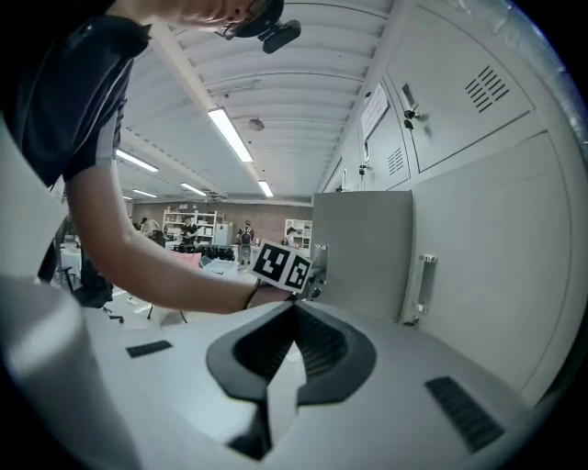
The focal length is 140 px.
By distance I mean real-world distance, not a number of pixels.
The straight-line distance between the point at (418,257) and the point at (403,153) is 26 centimetres.
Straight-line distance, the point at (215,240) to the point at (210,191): 172 centimetres.
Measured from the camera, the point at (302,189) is 443 centimetres away.
